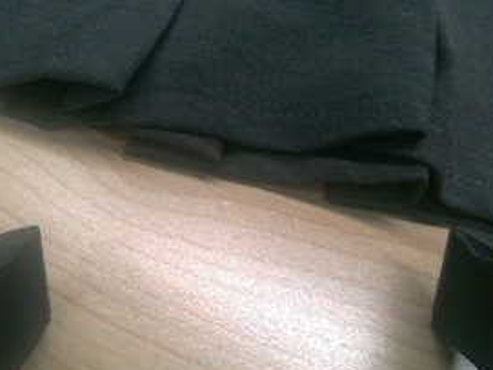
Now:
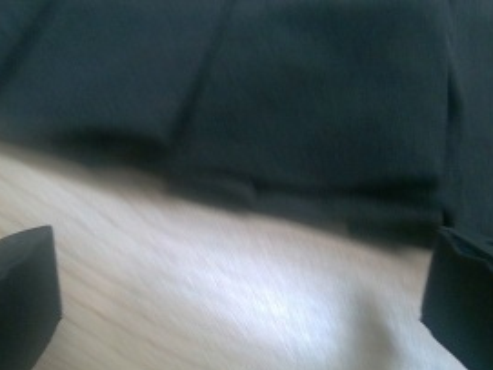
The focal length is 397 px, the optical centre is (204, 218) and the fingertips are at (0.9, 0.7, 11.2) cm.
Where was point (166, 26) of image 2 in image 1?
out of view
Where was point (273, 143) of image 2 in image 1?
[242, 98]
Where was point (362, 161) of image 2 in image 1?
[339, 115]
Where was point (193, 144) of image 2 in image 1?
[154, 101]
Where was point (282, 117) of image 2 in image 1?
[254, 71]
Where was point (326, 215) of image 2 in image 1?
[299, 176]
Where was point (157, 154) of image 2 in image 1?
[114, 111]
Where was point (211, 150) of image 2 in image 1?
[175, 107]
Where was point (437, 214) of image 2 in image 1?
[423, 175]
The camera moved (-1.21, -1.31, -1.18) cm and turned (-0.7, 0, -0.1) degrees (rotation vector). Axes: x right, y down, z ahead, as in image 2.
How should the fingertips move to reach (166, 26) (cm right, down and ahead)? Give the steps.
In image 1: out of view, so can't triangulate
Depth ~ 15.9 cm
Right of the camera = (x - centre x) * depth / focal length = (166 - 204) * 15.9 / 397 = -1.5 cm
Down from the camera = (y - centre y) * depth / focal length = (26 - 218) * 15.9 / 397 = -7.7 cm
Offset = (right, down, depth) - fingertips = (-1.5, -7.7, 15.9) - (0.9, 0.7, 11.2) = (-2.4, -8.4, 4.7) cm
Between the fingers? no
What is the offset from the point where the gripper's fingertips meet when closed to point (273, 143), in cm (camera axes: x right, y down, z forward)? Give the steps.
In image 1: (242, 98)
Lens distortion: small
With the camera's turn undone = (242, 98) rotated by (0.7, 0, 0.1) degrees = (242, 93)
Parallax in y = 93 - 143 = -50 px
Pixels from centre = 93 - 218 = -125 px
Depth = (focal length * move down - pixels from centre * move ahead) / parallax = (397 * (-1.31) - (-125) * (-1.18)) / (-50) = (-520.07 - 147.5) / (-50) = -667.57 / (-50) = 13.4 cm
Right of the camera = (x - centre x) * depth / focal length = (273 - 204) * 13.4 / 397 = 2.3 cm
Down from the camera = (y - centre y) * depth / focal length = (143 - 218) * 13.4 / 397 = -2.5 cm
Offset = (right, down, depth) - fingertips = (2.3, -2.5, 13.4) - (0.9, 0.7, 11.2) = (1.4, -3.2, 2.2) cm
Between the fingers? no
